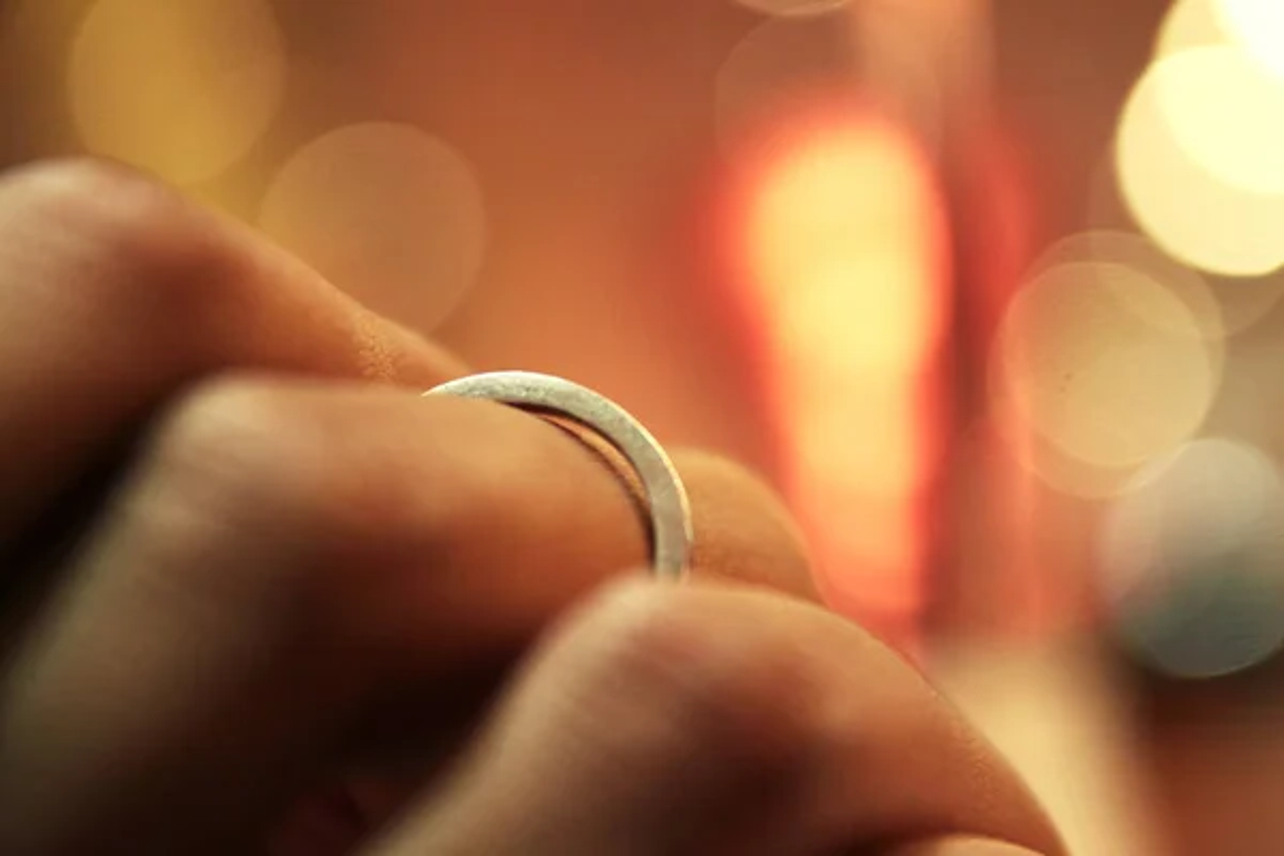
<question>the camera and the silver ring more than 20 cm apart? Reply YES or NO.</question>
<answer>NO</answer>
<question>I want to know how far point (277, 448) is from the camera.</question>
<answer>14.5 cm, roughly.</answer>
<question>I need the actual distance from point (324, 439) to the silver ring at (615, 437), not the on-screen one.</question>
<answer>Straight line: 1.9 cm.</answer>
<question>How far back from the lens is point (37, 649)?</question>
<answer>14.5 cm from the camera.</answer>
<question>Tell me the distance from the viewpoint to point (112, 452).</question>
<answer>It's roughly 14.7 cm from the lens.</answer>
